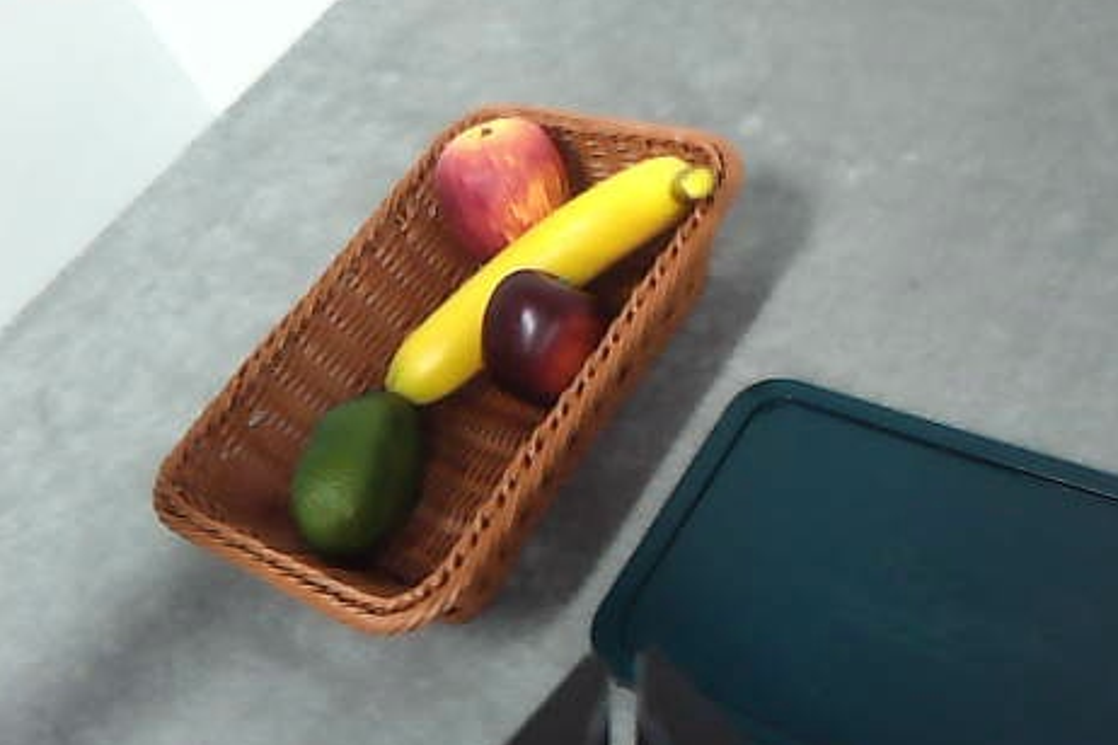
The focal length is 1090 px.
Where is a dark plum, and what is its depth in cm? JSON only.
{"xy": [543, 330], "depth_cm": 49.2}
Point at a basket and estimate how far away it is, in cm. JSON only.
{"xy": [255, 434], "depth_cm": 55.7}
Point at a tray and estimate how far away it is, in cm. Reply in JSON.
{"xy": [986, 676], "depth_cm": 40.5}
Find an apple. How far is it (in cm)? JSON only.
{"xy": [497, 180], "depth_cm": 56.4}
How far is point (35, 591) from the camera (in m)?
0.600
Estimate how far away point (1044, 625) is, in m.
0.409
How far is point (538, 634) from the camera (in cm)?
48.1
